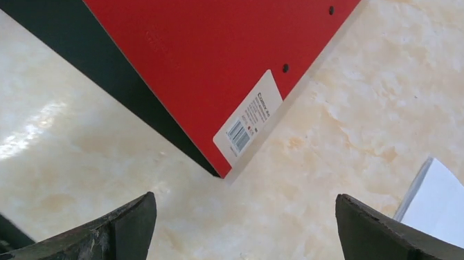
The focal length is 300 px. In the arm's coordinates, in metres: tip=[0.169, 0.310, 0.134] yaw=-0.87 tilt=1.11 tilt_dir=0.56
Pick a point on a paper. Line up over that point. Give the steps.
Paper: pixel (441, 210)
Going straight down, the gripper lands at: (209, 211)
Error right in the picture ≈ 0.254 m
Error up in the picture ≈ 0.003 m
Picture right, in the arm's axes = (cos(yaw), sin(yaw)) = (cos(-0.87), sin(-0.87)) = (0.645, -0.764)
Picture up, in the arm's axes = (-sin(yaw), cos(yaw)) = (0.764, 0.645)
Move = error right × picture right + error up × picture up = 0.254 × (0.645, -0.764) + 0.003 × (0.764, 0.645) = (0.166, -0.192) m
New position = tip + move = (0.169, 0.310) + (0.166, -0.192) = (0.335, 0.118) m
Length of the move = √(0.166² + (-0.192)²) = 0.254 m
Lined up already (within 0.02 m)? 0.254 ≥ 0.02, so no
